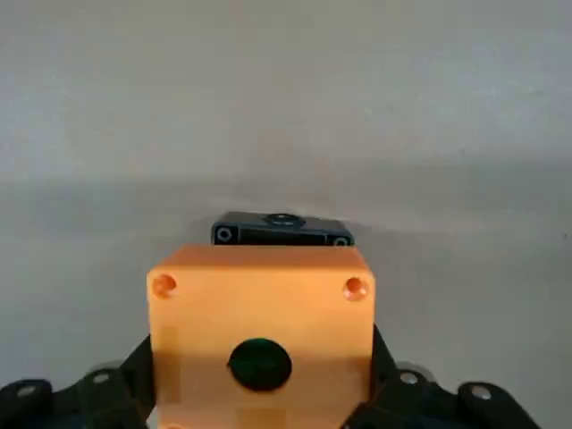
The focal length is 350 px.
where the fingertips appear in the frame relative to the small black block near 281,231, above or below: below
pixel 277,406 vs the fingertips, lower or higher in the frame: lower
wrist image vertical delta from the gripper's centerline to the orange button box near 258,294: 1.2 inches up
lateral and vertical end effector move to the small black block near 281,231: 0.2 inches to the right; 1.7 inches up
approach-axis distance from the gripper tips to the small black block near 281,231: 0.7 inches
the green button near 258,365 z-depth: 4.6 inches
